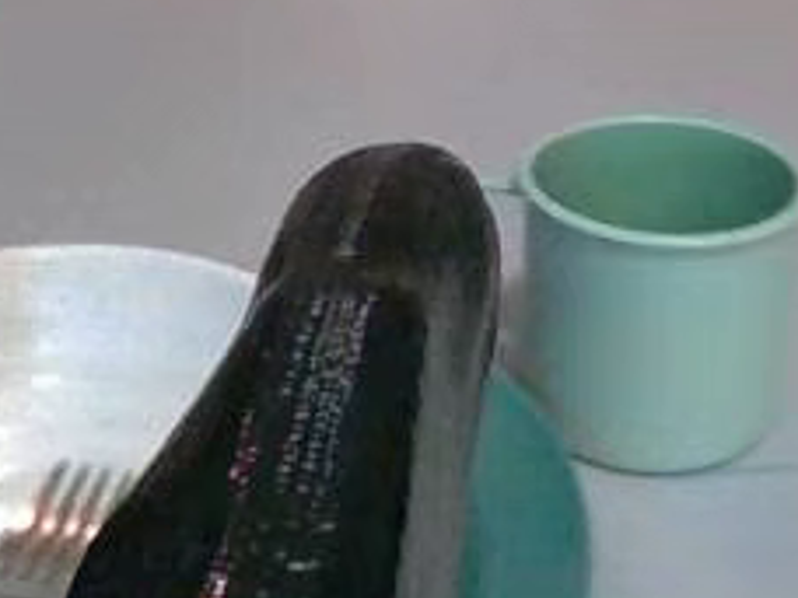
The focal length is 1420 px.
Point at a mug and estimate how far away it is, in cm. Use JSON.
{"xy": [656, 281], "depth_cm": 35.0}
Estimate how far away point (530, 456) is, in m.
0.34
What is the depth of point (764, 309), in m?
0.36
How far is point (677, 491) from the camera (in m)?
0.37
